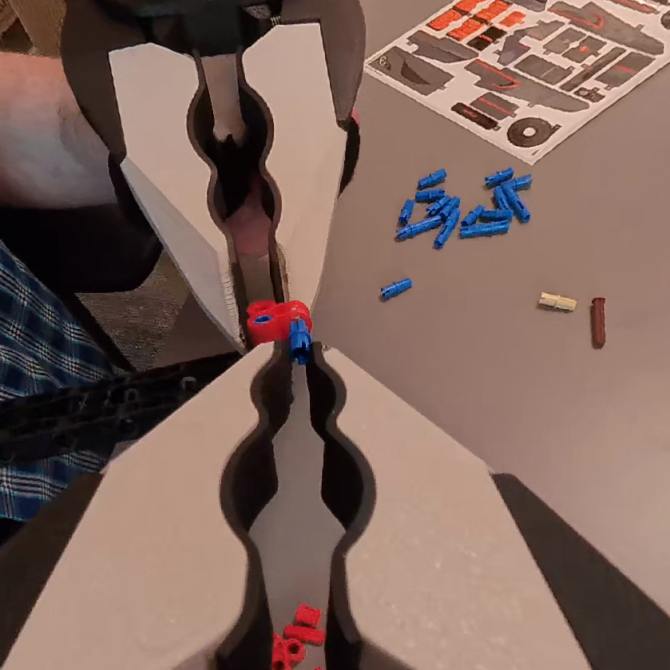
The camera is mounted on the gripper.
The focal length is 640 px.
How far does the surface at <654, 69> sit from the surface at <276, 501>? A rough figure will do. Answer: Just about 323 millimeters.
Would the surface at <202, 613> be more than 30 millimeters from the camera in this shot? Answer yes or no. Answer: Yes.
Hey, which is nearer the camera, the surface at <557, 322> or the surface at <654, 69>? Answer: The surface at <557, 322> is nearer.
Estimate the distance between the camera and the surface at <79, 93>. A rough figure will do. Answer: Roughly 193 millimeters from the viewpoint.
In this picture, how far from the camera is the surface at <276, 501>? A rough figure will do. Answer: About 271 millimeters from the camera.
